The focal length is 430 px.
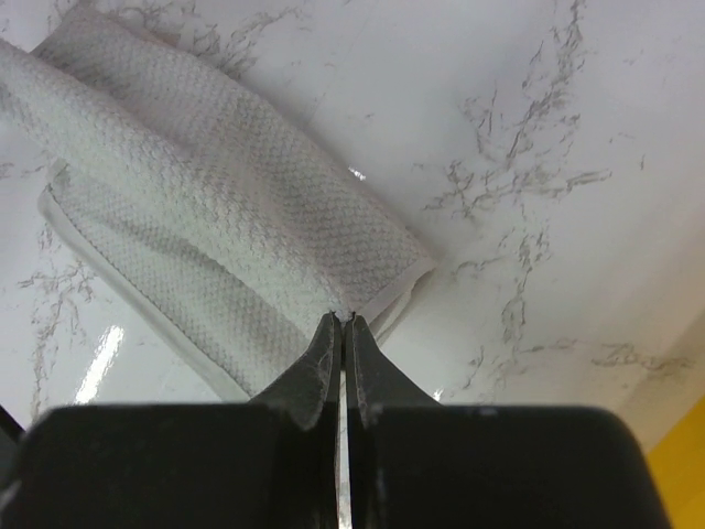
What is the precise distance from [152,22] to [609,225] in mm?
283

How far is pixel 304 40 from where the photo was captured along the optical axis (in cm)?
23.4

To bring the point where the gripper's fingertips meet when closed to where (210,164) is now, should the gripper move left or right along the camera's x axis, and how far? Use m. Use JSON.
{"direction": "left", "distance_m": 0.060}

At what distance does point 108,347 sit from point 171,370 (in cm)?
5.3

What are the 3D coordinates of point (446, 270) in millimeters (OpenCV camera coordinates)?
(49, 3, 220)

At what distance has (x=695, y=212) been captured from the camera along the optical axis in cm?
18.6

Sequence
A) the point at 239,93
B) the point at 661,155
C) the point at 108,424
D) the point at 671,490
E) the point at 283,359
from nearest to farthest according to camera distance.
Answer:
the point at 108,424
the point at 671,490
the point at 661,155
the point at 239,93
the point at 283,359

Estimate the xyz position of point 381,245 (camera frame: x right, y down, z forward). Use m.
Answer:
(0.015, -0.010, 0.204)

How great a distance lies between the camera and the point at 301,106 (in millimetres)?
237

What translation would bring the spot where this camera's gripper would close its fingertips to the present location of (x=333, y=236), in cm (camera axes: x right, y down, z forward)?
(-0.6, -3.4, 4.9)

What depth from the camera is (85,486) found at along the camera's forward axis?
3.1 cm

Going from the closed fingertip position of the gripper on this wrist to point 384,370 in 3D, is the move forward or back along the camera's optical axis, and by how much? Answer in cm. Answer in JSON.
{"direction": "back", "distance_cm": 5.4}

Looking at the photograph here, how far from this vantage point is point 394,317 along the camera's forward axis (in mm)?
218

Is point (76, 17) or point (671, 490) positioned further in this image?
point (76, 17)

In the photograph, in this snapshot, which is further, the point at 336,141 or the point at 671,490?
the point at 336,141

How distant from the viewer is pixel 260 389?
0.25 meters

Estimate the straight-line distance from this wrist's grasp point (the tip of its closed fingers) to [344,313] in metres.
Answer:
0.005

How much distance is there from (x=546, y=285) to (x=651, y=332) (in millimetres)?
49

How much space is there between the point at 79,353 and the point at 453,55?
305 millimetres

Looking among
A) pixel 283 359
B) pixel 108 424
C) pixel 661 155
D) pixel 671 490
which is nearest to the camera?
pixel 108 424

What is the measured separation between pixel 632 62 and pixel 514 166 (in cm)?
6.5

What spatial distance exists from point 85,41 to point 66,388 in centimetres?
23.0

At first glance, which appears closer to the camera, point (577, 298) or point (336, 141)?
point (577, 298)

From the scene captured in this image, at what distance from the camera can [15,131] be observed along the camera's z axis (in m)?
0.30

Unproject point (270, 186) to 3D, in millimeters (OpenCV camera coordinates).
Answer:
(-38, -37, 202)

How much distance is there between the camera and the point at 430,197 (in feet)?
0.72

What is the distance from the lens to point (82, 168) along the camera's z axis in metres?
0.21
